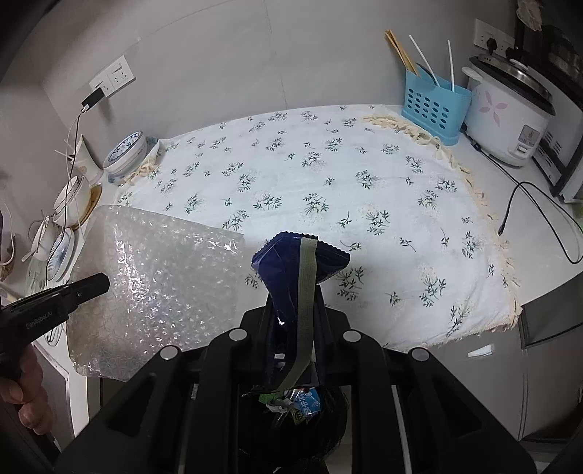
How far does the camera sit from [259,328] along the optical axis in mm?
86

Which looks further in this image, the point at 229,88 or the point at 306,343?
the point at 229,88

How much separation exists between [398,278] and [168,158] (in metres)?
0.59

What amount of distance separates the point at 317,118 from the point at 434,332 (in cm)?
49.5

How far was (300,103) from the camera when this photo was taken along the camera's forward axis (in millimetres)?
509

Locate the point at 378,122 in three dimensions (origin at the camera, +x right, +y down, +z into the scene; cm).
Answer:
(18.7, -26.5, 44.5)

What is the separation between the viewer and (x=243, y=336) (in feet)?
0.25

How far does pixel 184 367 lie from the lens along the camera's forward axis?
0.06 metres

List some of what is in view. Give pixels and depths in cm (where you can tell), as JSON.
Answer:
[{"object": "white flowered cloth", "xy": [328, 182], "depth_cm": 36.8}, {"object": "white rice cooker", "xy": [510, 113]}, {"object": "dark blue snack wrapper", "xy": [287, 262], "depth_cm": 11.2}, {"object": "black bag", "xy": [302, 411], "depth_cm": 51.8}, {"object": "blue utensil holder", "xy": [435, 105], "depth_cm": 35.1}, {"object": "counter", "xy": [516, 261]}]

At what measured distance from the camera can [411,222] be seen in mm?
306

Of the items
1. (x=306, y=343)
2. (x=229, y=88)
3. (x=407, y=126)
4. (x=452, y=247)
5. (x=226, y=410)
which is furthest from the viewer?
(x=229, y=88)

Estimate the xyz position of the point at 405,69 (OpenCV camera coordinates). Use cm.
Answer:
(27.2, -42.3, 39.9)

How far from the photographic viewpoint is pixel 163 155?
20.47 inches

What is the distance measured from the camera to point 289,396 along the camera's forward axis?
54.3 cm

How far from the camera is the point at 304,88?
1.548ft

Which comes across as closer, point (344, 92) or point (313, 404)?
point (344, 92)

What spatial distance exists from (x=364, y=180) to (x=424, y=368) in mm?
341

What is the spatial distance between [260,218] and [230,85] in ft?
1.26
